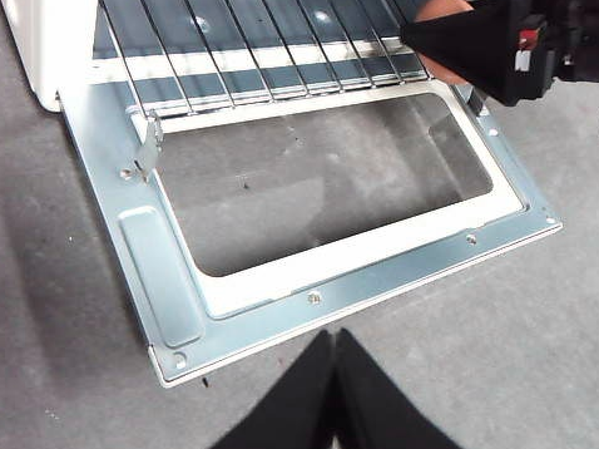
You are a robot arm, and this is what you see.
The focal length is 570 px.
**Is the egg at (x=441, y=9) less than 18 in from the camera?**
Yes

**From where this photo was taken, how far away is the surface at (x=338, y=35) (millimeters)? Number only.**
423

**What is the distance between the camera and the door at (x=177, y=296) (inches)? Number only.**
11

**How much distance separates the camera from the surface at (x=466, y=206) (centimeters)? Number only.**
38

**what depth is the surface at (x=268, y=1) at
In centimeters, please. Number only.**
41

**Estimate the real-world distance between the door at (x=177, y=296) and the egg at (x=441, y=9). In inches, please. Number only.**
10

